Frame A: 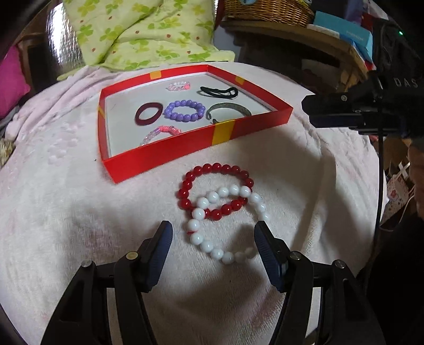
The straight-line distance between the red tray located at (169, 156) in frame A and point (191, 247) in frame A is 8.9 cm.
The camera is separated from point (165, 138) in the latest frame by 13.7 cm.
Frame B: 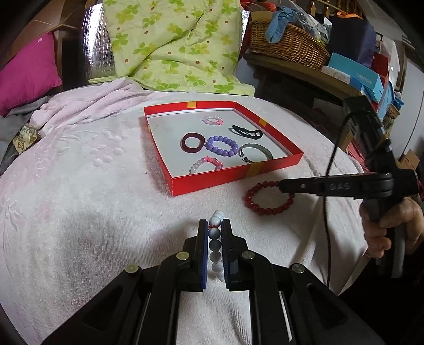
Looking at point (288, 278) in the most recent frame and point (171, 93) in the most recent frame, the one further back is point (171, 93) in the most recent frame.
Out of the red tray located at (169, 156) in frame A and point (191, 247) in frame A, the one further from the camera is the red tray located at (169, 156) in frame A.
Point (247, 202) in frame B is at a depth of 21.2 cm.
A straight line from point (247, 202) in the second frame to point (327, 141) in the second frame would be 50.3 cm long.
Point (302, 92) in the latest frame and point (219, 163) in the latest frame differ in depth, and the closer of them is point (219, 163) in the latest frame.
